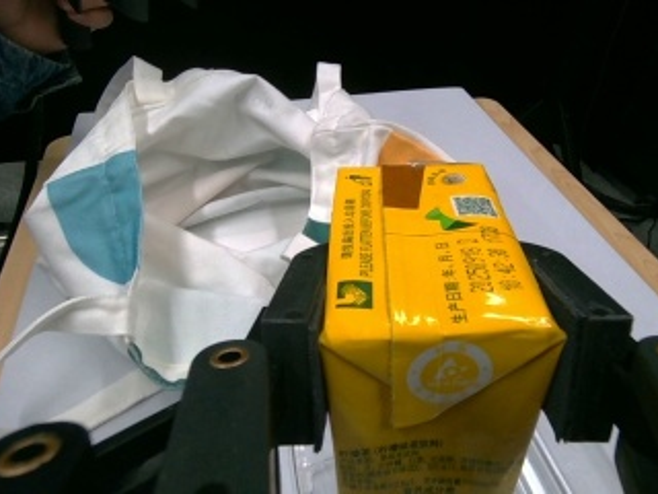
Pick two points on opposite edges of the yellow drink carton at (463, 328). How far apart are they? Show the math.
True span ~ 3.7 cm
Opposite edges: (323, 328), (558, 328)
Span in pixels = 558 - 323 = 235 px
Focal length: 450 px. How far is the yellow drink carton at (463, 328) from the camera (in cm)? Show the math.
Distance = focal length * true span / span in pixels = 450 * 3.7 / 235 = 7.1 cm
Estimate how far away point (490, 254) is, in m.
0.08
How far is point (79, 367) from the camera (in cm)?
30.6
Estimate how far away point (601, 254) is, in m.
0.43
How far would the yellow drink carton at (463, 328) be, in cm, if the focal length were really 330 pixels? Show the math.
Distance = focal length * true span / span in pixels = 330 * 3.7 / 235 = 5.2 cm
